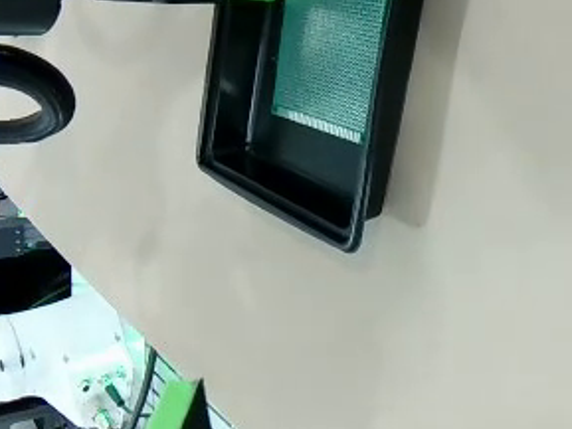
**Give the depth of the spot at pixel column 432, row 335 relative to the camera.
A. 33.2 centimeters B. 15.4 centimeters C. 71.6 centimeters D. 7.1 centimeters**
A

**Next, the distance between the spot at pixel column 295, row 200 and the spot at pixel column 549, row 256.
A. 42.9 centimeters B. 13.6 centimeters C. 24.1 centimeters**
B

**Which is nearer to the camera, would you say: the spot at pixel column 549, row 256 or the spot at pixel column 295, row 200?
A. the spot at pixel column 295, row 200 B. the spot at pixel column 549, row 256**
B

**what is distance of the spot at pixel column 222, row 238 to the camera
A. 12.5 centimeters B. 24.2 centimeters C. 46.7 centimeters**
C

